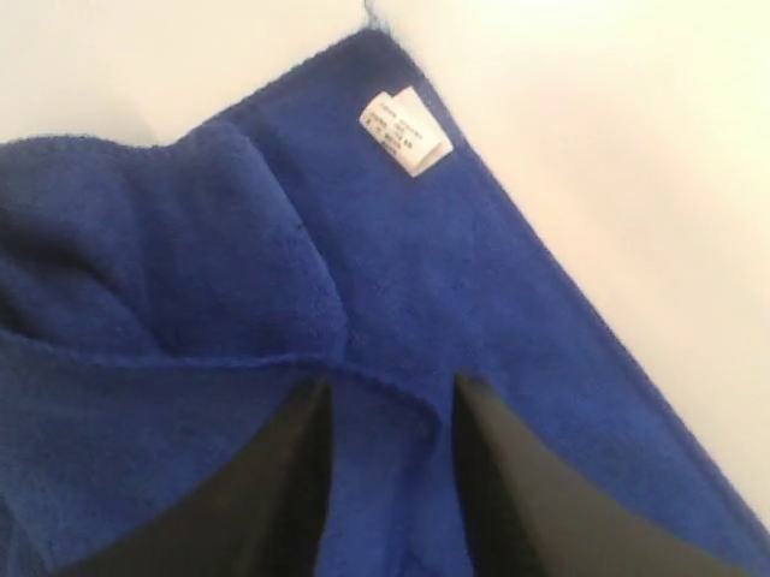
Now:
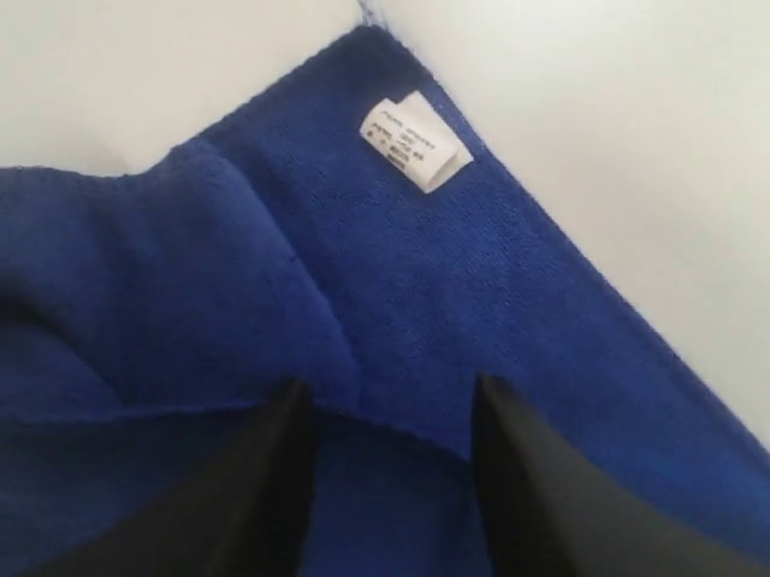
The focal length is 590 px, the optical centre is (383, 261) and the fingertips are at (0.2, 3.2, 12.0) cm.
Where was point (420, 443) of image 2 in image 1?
[402, 394]
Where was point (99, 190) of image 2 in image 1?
[132, 158]
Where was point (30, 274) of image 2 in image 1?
[79, 226]
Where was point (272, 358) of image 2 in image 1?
[279, 305]
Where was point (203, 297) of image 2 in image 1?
[223, 252]
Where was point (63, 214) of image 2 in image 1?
[104, 178]
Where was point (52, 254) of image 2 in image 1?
[97, 210]
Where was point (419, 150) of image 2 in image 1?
[409, 139]
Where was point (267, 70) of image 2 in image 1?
[280, 60]
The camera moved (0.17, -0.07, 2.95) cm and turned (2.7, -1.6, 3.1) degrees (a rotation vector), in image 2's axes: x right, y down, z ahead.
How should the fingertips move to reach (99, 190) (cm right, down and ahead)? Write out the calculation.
Match in image 1: (132, 158)
Lens distortion: small
Without the rotation = (132, 158) rotated by (-2.7, 1.6, -3.1) degrees = (148, 200)
Parallax in x = 148 - 99 = 49 px
Pixels from centre = 148 - 383 = -235 px
Depth = (focal length * move right - pixels from centre * move ahead) / parallax = (590 * 0.17 - (-235) * 2.95) / 49 = (100.3 - (-693.25)) / 49 = 793.55 / 49 = 16.2 cm
Right of the camera = (x - centre x) * depth / focal length = (99 - 383) * 16.2 / 590 = -7.8 cm
Down from the camera = (y - centre y) * depth / focal length = (190 - 261) * 16.2 / 590 = -1.9 cm
Offset = (right, down, depth) - fingertips = (-7.8, -1.9, 16.2) - (0.2, 3.2, 12.0) = (-8.0, -5.1, 4.2) cm
Between the fingers? no
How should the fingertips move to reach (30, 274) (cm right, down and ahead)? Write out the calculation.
Match in image 1: (79, 226)
Lens distortion: small
Without the rotation = (79, 226) rotated by (-2.7, 1.6, -3.1) degrees = (99, 270)
Parallax in x = 99 - 30 = 69 px
Pixels from centre = 99 - 383 = -284 px
Depth = (focal length * move right - pixels from centre * move ahead) / parallax = (590 * 0.17 - (-284) * 2.95) / 69 = (100.3 - (-837.8)) / 69 = 938.1 / 69 = 13.6 cm
Right of the camera = (x - centre x) * depth / focal length = (30 - 383) * 13.6 / 590 = -8.1 cm
Down from the camera = (y - centre y) * depth / focal length = (274 - 261) * 13.6 / 590 = 0.3 cm
Offset = (right, down, depth) - fingertips = (-8.1, 0.3, 13.6) - (0.2, 3.2, 12.0) = (-8.3, -2.9, 1.6) cm
Between the fingers? no
